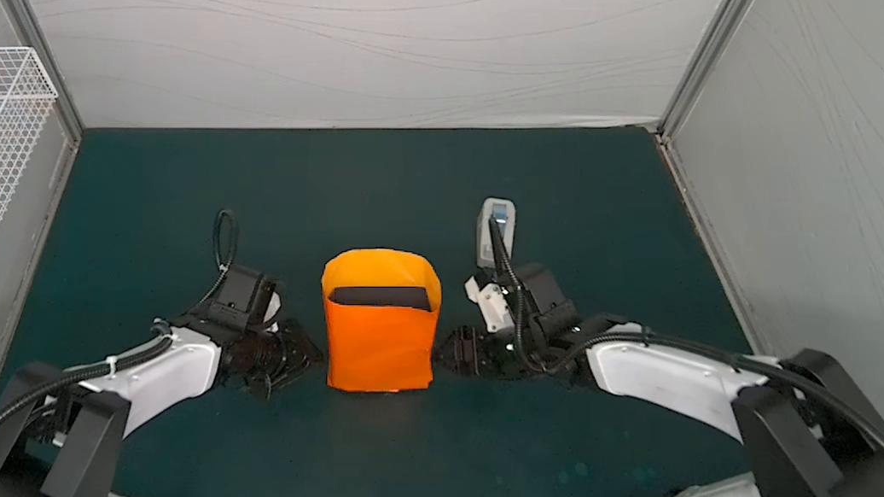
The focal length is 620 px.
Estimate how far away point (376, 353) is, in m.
0.843
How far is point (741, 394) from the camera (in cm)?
47.9
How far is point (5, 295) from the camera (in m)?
1.039
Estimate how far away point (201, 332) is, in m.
0.666
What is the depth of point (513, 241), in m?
1.044
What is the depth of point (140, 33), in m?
1.105
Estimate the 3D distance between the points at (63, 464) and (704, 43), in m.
1.169
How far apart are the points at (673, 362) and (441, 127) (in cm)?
77.5
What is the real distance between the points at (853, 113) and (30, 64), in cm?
106.9
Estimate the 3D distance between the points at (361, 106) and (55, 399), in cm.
84.3
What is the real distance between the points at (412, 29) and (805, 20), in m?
0.594
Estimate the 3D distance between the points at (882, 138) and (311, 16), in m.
0.832
